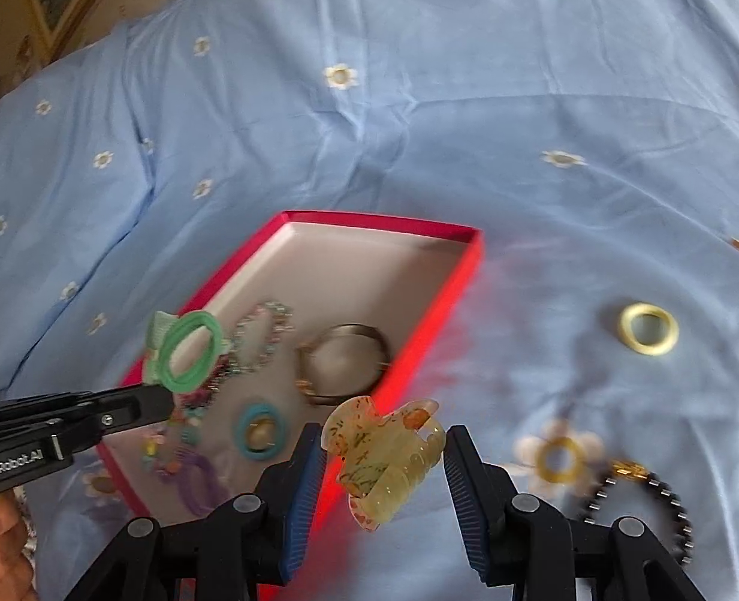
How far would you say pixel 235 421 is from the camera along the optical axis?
0.23m

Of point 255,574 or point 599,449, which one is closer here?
point 255,574

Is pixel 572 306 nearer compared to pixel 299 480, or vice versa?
pixel 299 480

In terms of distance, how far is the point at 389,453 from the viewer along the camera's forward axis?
0.10 metres

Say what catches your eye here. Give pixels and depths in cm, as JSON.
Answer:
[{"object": "pale blue sheet", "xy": [494, 106], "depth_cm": 40.2}]

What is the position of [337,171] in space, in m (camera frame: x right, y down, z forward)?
(-0.045, -0.178, 0.486)

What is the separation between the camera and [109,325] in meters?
0.43

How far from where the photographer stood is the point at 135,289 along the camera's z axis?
46.8cm

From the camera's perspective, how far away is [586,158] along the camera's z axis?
0.32 m

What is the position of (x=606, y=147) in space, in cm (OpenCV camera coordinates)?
(25.1, -17.4, 31.4)

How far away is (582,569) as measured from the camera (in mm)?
54

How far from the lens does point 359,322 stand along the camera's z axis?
0.864ft

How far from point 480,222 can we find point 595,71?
0.955 feet

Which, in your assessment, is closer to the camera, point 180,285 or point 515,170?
point 515,170

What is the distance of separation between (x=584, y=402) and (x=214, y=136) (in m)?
0.71

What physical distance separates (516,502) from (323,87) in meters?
0.55

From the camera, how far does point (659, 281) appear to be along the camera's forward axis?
192 millimetres

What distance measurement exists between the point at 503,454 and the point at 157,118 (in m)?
0.90
